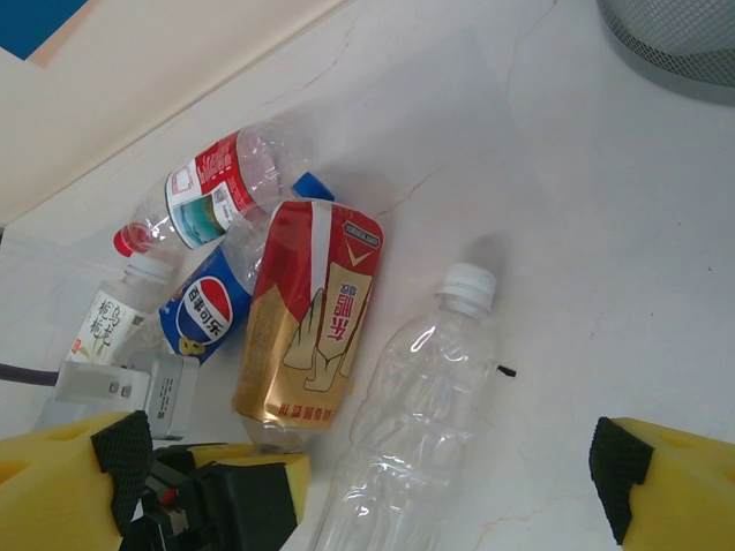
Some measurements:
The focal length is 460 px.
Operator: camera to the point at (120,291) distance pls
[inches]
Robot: The point at (120,291) sits about 16.1 in away.
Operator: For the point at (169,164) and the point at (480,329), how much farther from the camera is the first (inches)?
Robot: About 9.3 in further away.
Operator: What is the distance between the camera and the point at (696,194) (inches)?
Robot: Around 9.3 in.
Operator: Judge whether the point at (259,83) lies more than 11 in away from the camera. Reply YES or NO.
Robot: YES
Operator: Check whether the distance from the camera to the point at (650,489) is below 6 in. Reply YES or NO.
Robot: YES
